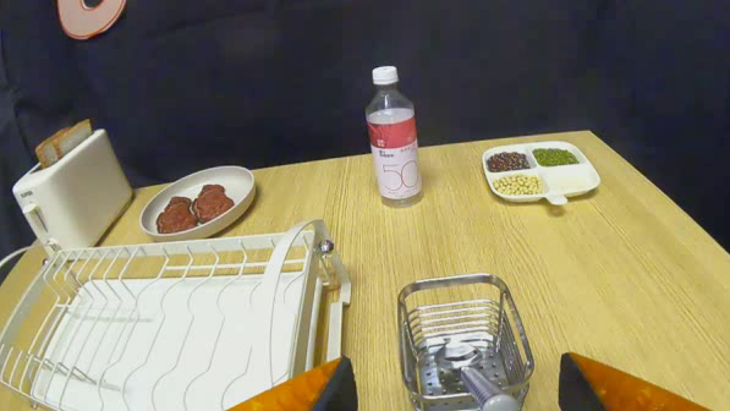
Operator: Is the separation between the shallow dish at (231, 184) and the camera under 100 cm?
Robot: yep
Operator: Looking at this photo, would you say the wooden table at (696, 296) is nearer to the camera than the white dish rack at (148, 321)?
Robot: yep
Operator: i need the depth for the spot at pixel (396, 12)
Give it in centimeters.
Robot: about 59.5 cm
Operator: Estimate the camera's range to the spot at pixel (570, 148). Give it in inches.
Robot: about 21.2 in
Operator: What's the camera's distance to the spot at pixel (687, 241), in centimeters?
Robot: about 33.5 cm
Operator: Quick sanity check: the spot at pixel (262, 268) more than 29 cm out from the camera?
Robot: yep
